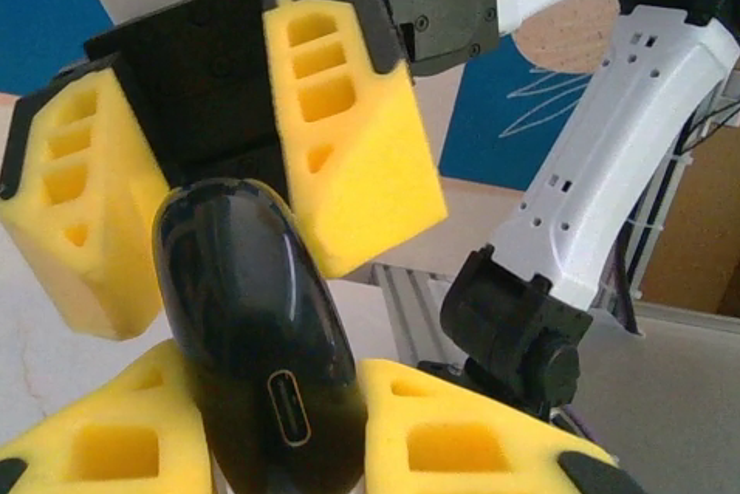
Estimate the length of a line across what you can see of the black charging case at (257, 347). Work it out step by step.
Real size ≈ 1.8 cm
Endpoints: (188, 370), (339, 321)
Size in the image = √((339 − 188)² + (370 − 321)²) = 159 px
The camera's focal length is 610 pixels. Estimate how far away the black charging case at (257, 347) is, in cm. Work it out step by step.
Depth = focal length × real size ÷ size in the image = 610 × 1.8 ÷ 159 = 6.9 cm
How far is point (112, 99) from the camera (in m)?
0.14
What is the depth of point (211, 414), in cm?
6.9
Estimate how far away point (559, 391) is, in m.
0.39
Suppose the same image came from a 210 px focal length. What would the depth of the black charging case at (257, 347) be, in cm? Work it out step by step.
Depth = focal length × real size ÷ size in the image = 210 × 1.8 ÷ 159 = 2.4 cm
